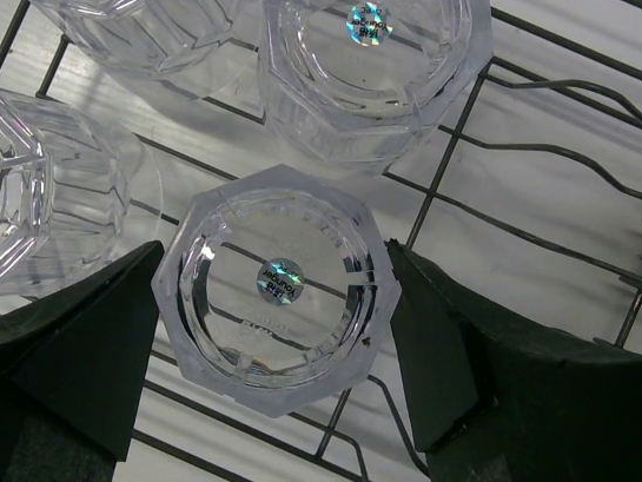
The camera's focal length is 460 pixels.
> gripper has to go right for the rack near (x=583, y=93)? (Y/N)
Y
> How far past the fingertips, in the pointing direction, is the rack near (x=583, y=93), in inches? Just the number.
4.5
